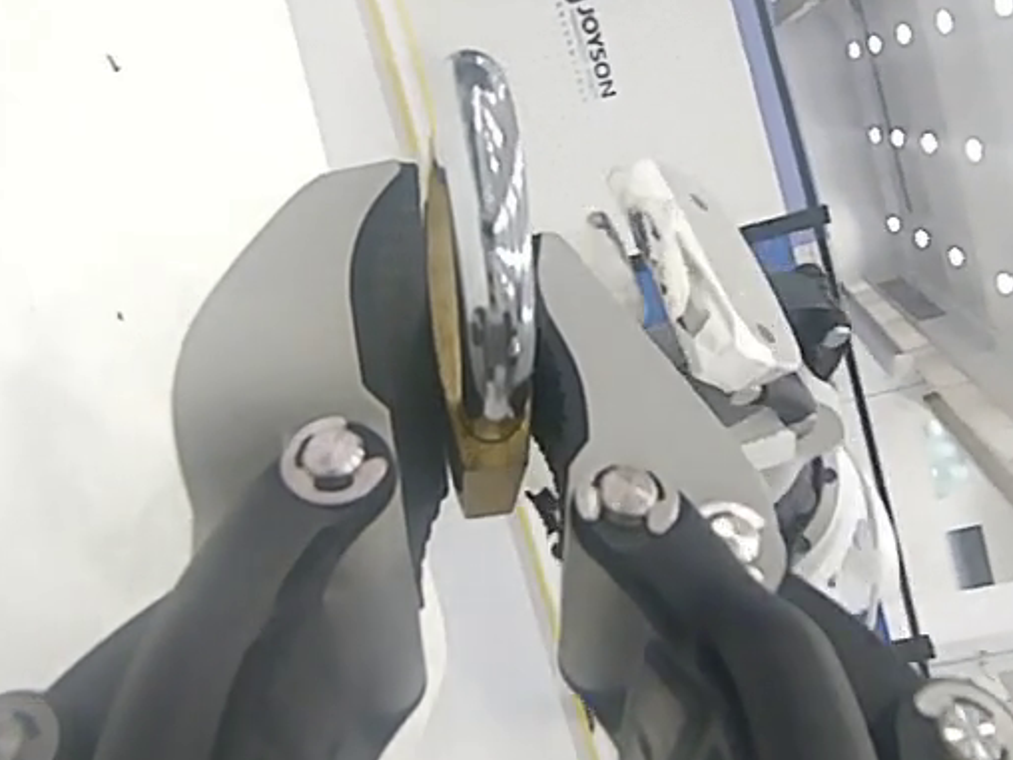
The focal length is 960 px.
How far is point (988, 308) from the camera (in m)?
6.795
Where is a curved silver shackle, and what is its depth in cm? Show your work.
Position in the image: (481, 260)
Edge pixels: (467, 50), (498, 511)
Size in pixels = √((498 - 467)² + (511 - 50)²) = 462 px
Physical size ≈ 5.6 cm
Distance from the camera = focal length · physical size / size in pixels = 960 · 5.6 / 462 = 11.6 cm
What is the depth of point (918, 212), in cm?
697.4
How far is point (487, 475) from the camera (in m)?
0.113
